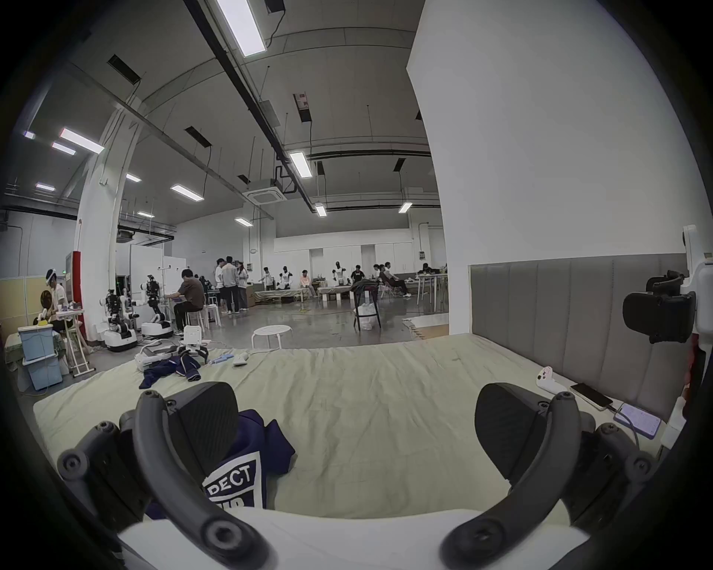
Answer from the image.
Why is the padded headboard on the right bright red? It is grey, not bright red.
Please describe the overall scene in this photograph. The photograph shows a large indoor workspace with a high ceiling, hanging strip lights and many people in the background. In the foreground, black gripper parts frame a bed with a light green sheet, on which some clothing and small items lie. A plain white partition and a grey padded headboard stand on the right.
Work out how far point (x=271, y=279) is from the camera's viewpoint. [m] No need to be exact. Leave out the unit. 7.2
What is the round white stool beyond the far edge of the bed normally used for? It is normally used as a seat for one person.
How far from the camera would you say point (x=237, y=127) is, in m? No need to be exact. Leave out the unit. 4.1
